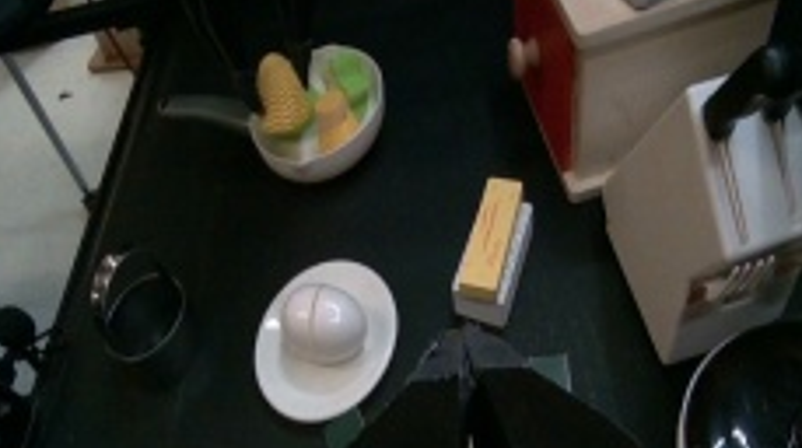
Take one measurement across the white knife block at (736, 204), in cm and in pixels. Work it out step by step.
Actual size: about 12.3 cm
Opposite edges: (689, 88), (779, 308)
Size in pixels = sqrt((779 - 689)^2 + (308 - 88)^2) = 238 px
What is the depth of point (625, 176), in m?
0.329
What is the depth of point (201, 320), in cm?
38.6
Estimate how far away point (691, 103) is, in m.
0.246
